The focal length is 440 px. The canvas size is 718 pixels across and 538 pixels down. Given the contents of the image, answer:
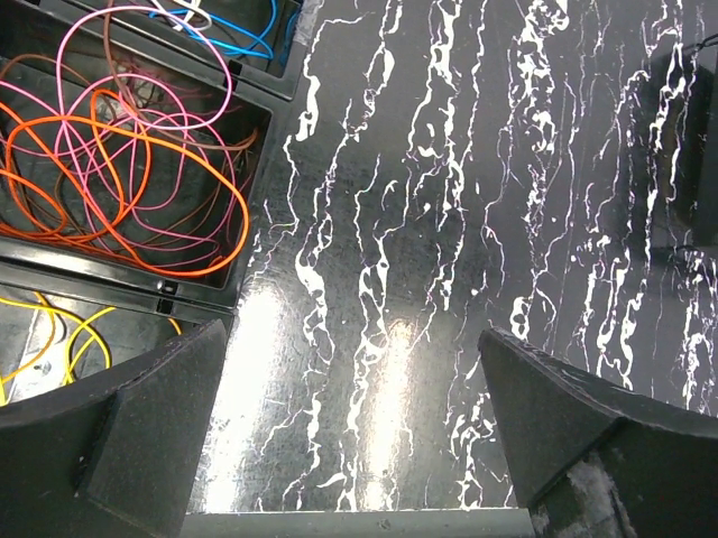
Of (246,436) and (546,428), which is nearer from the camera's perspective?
(546,428)

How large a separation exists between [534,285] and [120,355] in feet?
1.193

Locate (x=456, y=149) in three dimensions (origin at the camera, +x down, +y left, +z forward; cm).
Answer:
(-11.1, -8.6, 39.1)

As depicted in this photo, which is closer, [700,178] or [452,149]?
[452,149]

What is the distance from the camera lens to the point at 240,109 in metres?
0.241

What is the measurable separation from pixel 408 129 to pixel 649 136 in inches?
13.32

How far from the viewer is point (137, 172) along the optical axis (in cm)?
27.7

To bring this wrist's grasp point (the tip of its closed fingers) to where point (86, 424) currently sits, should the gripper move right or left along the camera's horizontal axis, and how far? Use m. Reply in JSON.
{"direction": "left", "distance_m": 0.042}

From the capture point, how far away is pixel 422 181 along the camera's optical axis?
37.6 cm

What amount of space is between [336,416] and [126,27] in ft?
0.925

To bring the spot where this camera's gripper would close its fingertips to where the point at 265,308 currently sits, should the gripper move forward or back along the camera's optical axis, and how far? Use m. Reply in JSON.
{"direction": "forward", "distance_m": 0.168}

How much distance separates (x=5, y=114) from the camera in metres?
0.246

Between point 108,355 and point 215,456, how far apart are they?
0.101 metres

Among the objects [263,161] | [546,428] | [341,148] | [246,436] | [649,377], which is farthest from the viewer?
[649,377]

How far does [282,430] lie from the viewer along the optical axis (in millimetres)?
323

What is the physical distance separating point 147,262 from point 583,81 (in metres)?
0.466

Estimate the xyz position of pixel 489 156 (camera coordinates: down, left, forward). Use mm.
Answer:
(-110, -121, 408)

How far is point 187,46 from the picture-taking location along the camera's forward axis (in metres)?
0.217

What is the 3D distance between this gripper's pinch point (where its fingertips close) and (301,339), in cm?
18.7

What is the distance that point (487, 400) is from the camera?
0.123 meters

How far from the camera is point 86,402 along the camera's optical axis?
0.232ft

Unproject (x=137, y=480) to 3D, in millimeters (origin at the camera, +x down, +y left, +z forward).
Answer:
(41, 45, 87)

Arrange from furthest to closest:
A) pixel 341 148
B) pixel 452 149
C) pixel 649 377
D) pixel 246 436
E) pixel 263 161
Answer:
pixel 649 377
pixel 452 149
pixel 341 148
pixel 246 436
pixel 263 161

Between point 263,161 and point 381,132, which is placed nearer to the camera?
point 263,161

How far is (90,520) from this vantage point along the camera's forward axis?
74 mm

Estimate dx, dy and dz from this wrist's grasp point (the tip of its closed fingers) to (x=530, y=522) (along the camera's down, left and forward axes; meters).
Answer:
(0.034, -0.038, -0.057)

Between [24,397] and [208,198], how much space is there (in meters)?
0.159
